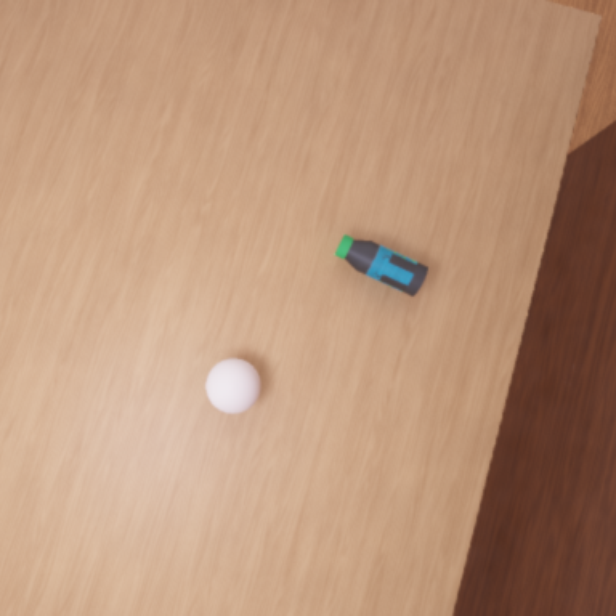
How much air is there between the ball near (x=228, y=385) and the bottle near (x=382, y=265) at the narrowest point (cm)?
17.7
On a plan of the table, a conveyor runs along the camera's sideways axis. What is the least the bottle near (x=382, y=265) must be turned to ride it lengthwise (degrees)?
25
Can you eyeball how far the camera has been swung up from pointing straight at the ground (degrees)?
9
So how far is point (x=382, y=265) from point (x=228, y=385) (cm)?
24.1
